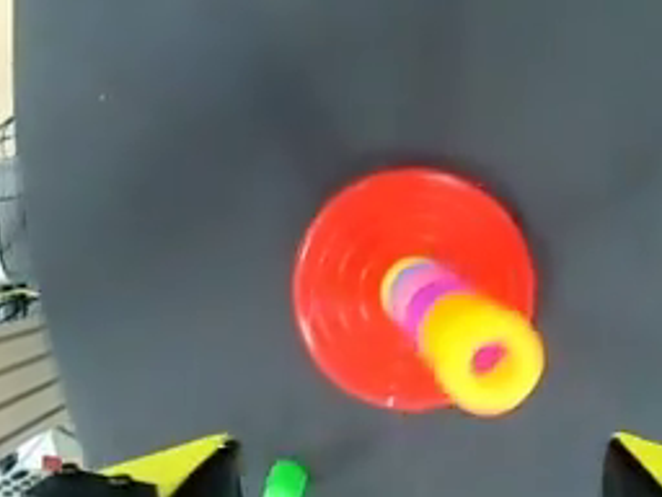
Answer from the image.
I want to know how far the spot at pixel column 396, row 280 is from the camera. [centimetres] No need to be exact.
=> 33cm
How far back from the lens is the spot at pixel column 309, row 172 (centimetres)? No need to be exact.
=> 39cm
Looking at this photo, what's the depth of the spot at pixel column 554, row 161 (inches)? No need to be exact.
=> 15in
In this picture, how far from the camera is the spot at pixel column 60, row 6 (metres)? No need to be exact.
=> 0.41m
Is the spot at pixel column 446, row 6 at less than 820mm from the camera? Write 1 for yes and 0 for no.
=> 1
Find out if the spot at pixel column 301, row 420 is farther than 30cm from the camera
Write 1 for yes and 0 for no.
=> 1
